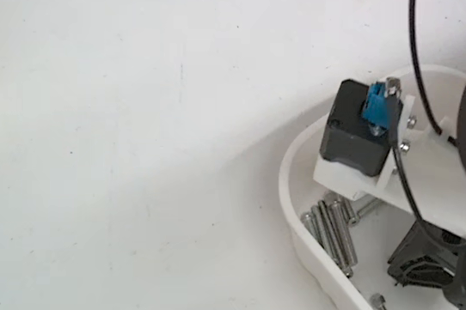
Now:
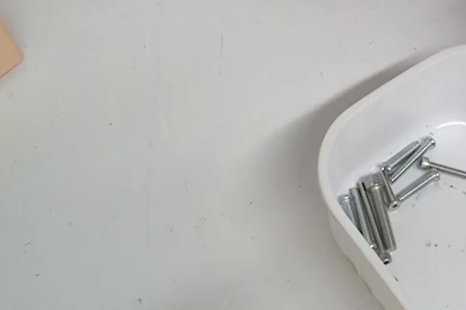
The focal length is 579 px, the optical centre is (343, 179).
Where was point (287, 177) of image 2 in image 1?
[248, 198]
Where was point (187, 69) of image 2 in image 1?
[148, 97]
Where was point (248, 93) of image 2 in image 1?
[208, 118]
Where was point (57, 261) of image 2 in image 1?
[18, 290]
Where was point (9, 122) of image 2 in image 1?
out of view
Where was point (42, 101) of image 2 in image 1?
[2, 132]
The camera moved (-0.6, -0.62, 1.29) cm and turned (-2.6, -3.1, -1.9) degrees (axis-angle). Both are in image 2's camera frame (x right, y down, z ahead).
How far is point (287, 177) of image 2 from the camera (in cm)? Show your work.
Match in image 1: (248, 198)
Lens distortion: small
With the camera's turn undone = (248, 198) rotated by (2.6, 3.1, 1.9) degrees = (280, 169)
Parallax in y = 169 - 177 = -8 px, too small to triangulate
Estimated depth ≈ 38.7 cm
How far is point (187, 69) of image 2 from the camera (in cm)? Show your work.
Match in image 1: (148, 97)
Lens distortion: small, but non-square pixels can throw off triangulation
Estimated depth ≈ 41.9 cm
